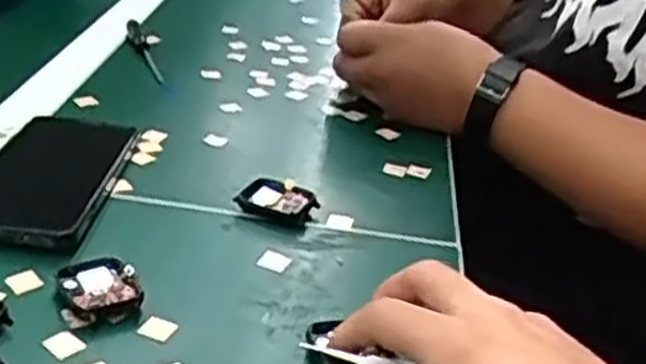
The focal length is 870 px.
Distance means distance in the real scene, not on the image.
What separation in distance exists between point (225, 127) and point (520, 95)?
0.716 feet

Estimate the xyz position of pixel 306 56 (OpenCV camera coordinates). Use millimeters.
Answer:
(-15, -119, 823)

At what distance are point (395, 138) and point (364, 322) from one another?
0.306m

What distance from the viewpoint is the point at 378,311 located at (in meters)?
0.372

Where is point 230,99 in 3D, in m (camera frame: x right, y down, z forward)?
(-0.075, -0.067, 0.704)

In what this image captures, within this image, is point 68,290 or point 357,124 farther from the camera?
point 357,124

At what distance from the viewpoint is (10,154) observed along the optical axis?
55.3cm

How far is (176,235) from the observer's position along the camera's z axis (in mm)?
497

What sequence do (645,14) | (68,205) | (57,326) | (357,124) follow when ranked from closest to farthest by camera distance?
1. (57,326)
2. (68,205)
3. (645,14)
4. (357,124)

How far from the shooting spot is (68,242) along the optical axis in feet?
1.540

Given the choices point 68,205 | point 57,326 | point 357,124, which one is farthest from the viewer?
point 357,124

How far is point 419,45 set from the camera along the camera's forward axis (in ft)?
2.184

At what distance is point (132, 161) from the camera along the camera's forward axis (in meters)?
0.589

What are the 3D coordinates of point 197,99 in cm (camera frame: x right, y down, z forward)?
(-10.2, -6.7, 70.0)

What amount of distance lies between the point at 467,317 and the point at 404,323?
1.05 inches

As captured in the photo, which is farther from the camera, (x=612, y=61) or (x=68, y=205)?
(x=612, y=61)

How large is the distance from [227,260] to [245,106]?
23.7 centimetres

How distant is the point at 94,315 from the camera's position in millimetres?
418

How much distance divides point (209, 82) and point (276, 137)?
11.4 centimetres

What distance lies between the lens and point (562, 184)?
0.642m

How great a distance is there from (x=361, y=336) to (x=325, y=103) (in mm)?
363

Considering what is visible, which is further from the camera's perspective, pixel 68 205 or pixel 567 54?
pixel 567 54

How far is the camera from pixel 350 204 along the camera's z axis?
1.852 ft
